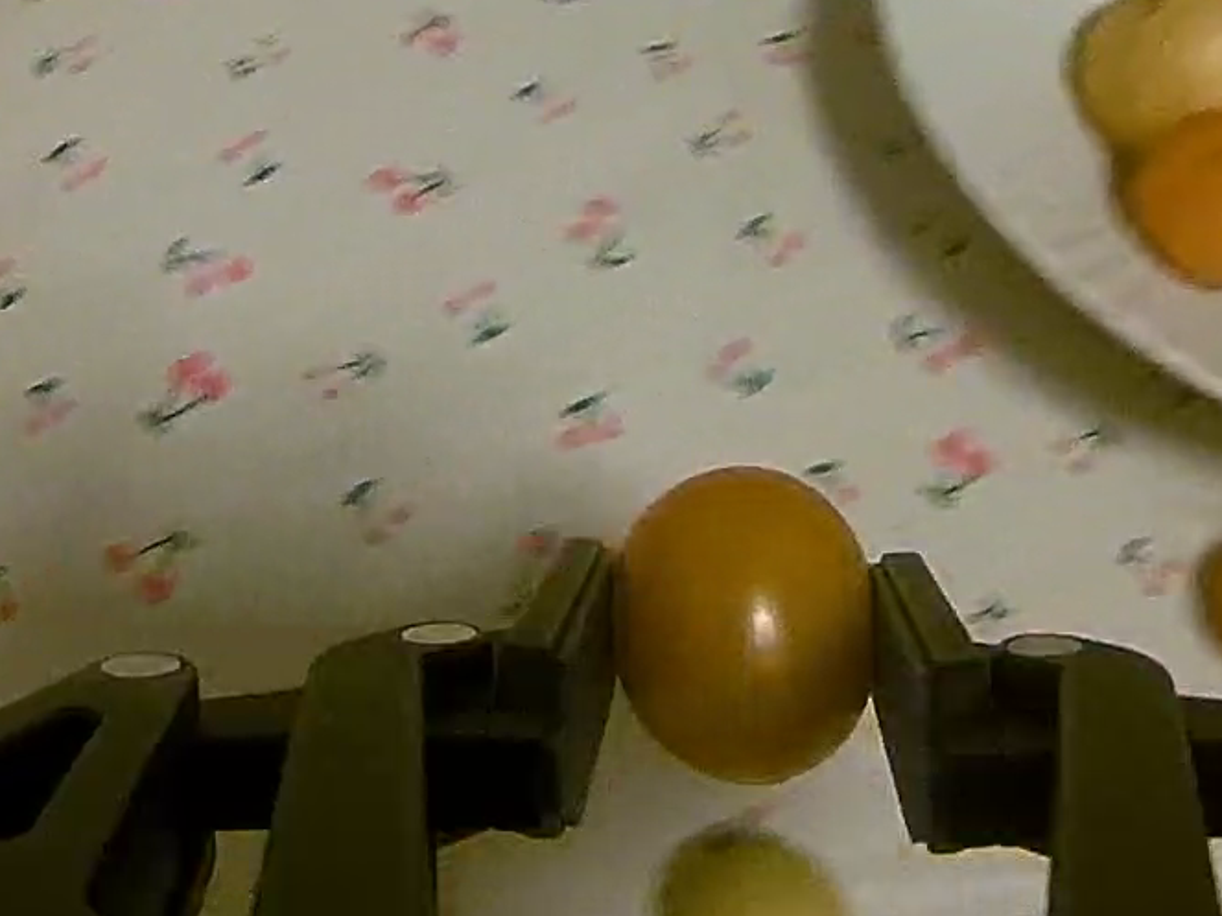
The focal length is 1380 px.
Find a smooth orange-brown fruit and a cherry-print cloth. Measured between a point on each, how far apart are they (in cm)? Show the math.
Smooth orange-brown fruit: at (747, 623), depth: about 13.6 cm
Cherry-print cloth: at (340, 181), depth: about 28.0 cm
Gap in the image plane: about 10.0 cm
Depth gap = 28.0 - 13.6 = 14.4 cm
Total distance = sqrt(gap in the image plane^2 + depth gap^2) = sqrt(10.0^2 + 14.4^2) = 17.5 cm
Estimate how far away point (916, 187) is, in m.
0.31
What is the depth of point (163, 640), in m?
0.21
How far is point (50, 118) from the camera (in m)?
0.27
